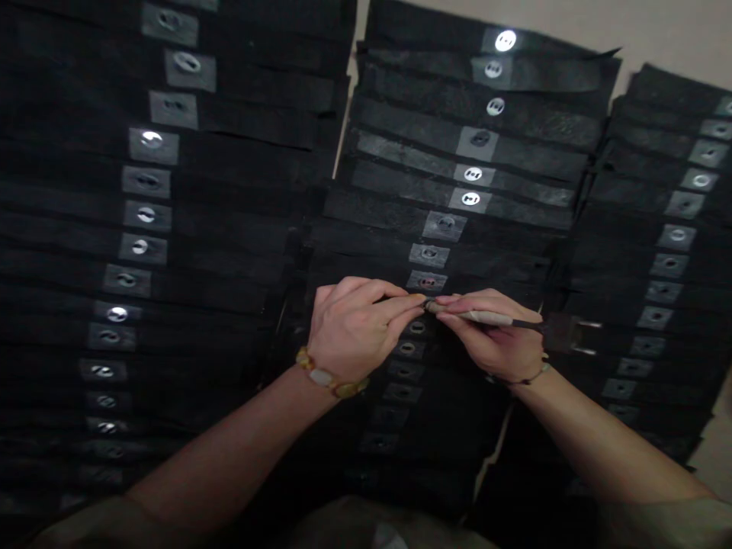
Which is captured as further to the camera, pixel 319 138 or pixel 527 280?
pixel 527 280

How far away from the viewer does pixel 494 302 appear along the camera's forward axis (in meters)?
0.195

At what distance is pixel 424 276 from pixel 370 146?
17.6cm

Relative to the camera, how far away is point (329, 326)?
199mm

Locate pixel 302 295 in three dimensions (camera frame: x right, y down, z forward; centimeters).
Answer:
(-6.3, 2.8, 24.8)

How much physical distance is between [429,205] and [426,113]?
0.117m

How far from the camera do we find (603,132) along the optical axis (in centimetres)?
24.4

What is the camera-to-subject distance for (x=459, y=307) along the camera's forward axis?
0.208m

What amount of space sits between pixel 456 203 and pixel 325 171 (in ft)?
0.445

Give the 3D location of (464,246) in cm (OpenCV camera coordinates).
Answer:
(10.5, -4.0, 25.0)

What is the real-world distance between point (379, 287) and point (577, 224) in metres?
0.239

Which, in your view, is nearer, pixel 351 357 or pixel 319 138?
pixel 351 357

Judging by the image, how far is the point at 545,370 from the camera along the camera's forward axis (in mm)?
212

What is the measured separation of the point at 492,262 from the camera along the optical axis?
0.255 meters

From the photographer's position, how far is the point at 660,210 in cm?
25.7

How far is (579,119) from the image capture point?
24.2 centimetres

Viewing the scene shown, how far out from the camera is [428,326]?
10.13 inches

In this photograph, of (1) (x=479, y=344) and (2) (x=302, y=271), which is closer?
(1) (x=479, y=344)

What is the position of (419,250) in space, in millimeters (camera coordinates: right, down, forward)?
(56, -33, 247)

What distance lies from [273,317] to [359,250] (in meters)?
0.126

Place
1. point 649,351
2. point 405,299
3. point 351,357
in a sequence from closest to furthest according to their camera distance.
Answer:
point 351,357, point 405,299, point 649,351

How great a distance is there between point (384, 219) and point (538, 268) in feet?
0.611

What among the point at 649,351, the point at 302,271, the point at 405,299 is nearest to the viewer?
the point at 405,299
